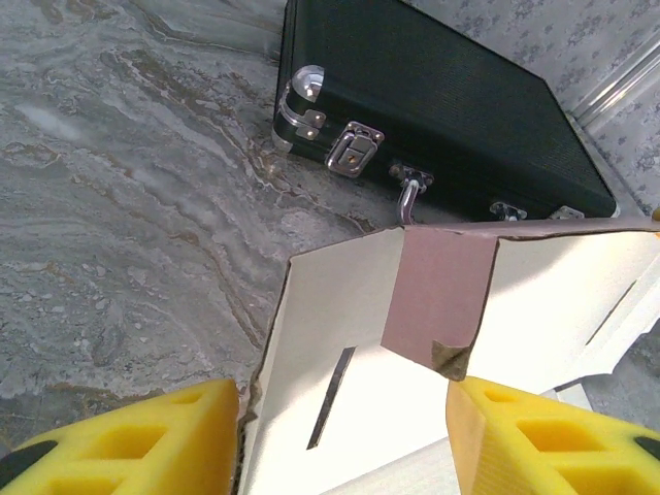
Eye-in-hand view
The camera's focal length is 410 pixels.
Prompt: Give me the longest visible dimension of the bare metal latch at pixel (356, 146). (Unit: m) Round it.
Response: That's around 0.04 m.

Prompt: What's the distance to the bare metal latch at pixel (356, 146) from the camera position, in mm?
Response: 265 mm or so.

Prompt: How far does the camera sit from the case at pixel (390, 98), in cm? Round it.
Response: The camera is 26 cm from the case at pixel (390, 98).

